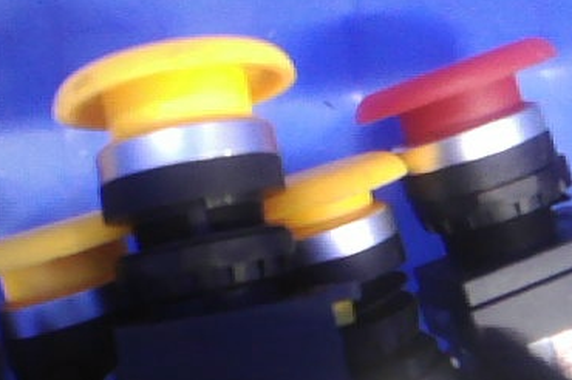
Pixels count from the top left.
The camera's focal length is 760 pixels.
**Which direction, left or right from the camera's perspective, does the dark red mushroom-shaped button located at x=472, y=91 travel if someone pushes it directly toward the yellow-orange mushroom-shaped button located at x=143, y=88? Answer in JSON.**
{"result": "left"}

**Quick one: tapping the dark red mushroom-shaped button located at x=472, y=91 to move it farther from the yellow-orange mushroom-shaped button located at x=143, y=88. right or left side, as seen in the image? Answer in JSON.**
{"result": "left"}

